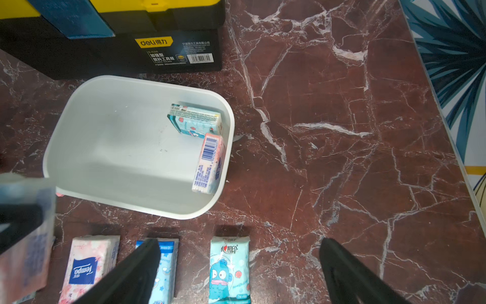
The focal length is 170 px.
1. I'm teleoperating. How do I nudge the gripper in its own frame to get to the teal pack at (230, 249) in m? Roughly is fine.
left: 0.01, down: 0.12, forward: 0.08
